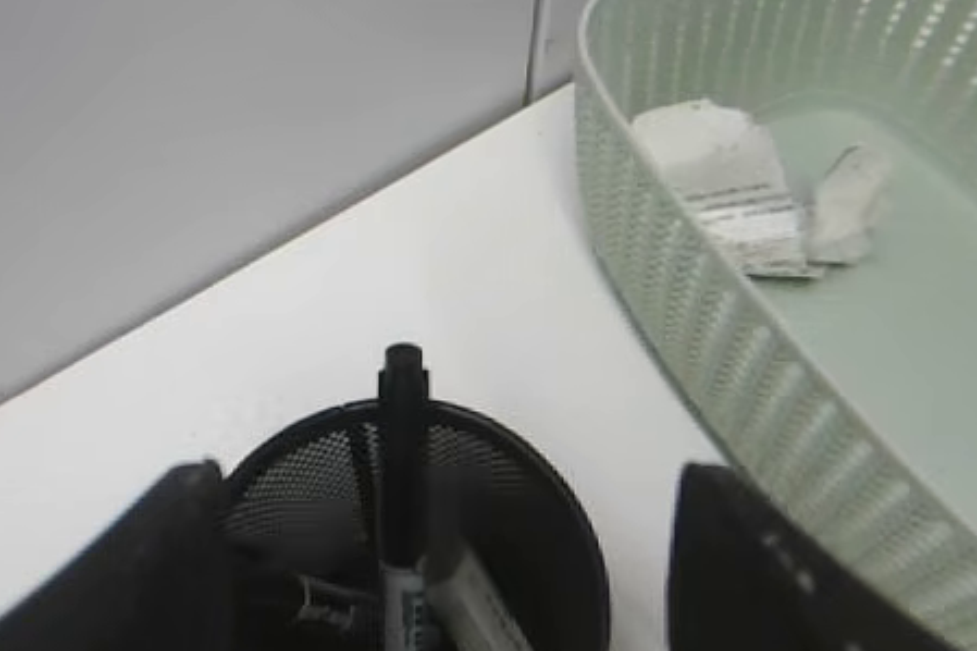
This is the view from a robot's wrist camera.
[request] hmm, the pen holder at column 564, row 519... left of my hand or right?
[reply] right
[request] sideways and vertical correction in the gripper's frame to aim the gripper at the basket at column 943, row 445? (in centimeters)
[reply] 15.0 cm to the right and 9.2 cm down
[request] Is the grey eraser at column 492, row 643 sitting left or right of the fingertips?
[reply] right
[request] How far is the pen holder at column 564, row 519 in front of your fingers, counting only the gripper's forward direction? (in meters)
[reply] roughly 0.078 m
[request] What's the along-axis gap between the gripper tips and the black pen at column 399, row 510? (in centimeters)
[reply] roughly 8.3 cm
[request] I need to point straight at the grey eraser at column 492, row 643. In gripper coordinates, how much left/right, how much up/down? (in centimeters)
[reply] 1.0 cm to the right and 6.5 cm down
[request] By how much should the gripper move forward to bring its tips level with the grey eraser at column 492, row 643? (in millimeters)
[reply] roughly 63 mm
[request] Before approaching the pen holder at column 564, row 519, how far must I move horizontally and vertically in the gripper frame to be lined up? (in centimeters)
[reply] 2.5 cm to the right and 4.8 cm down
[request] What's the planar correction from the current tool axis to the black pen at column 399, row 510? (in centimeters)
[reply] 0.8 cm to the left and 4.9 cm down
